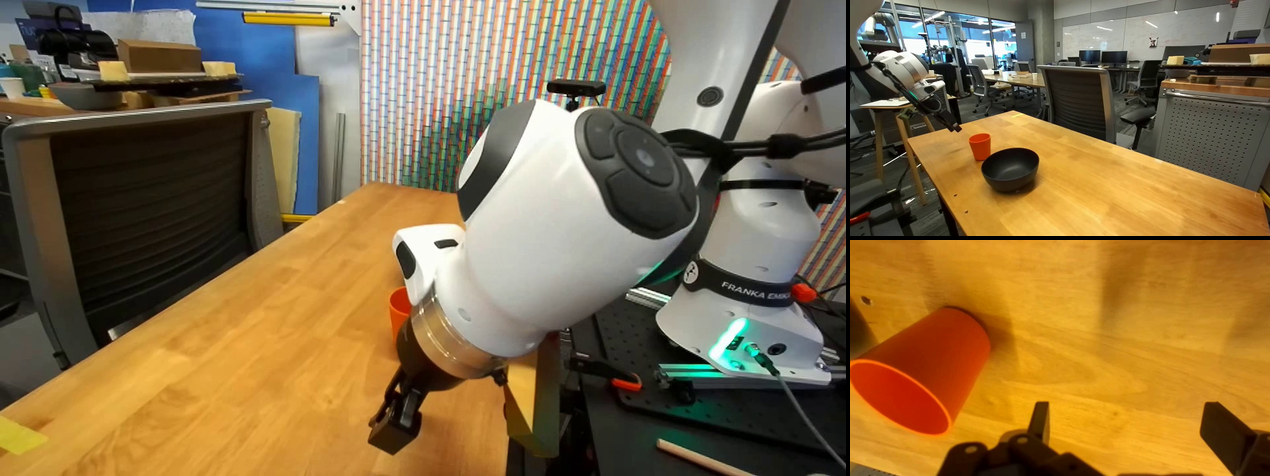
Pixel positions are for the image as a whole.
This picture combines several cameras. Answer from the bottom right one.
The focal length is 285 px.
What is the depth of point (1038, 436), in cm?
12.4
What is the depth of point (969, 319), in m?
0.239
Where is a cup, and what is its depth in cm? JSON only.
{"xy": [937, 356], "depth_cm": 20.3}
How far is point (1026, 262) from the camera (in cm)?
19.8
